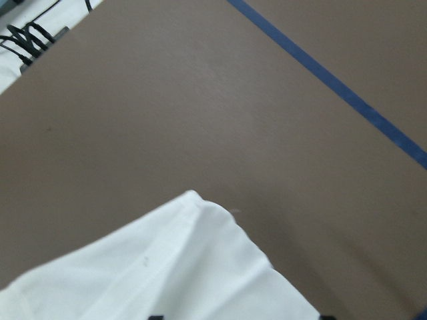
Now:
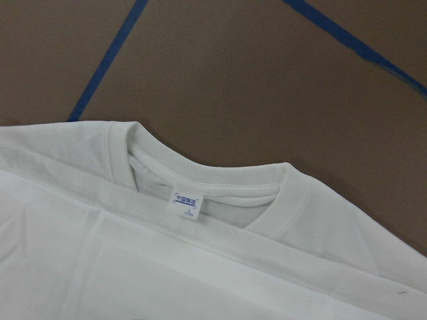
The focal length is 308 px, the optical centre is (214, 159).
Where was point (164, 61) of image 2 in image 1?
out of view
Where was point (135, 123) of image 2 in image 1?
out of view
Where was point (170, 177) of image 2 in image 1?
out of view
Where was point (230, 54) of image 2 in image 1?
out of view
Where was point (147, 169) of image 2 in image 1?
out of view
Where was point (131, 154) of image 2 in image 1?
out of view
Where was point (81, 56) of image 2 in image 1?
out of view
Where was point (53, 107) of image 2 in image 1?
out of view
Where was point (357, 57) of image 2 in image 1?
out of view
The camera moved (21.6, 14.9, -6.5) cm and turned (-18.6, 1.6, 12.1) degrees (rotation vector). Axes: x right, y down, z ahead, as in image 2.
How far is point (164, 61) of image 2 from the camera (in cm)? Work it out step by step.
Match in image 1: out of view, so can't triangulate
Depth by eye ~ 28.9 cm
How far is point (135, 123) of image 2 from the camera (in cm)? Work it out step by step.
Match in image 1: out of view, so can't triangulate
Depth by eye ~ 29.6 cm
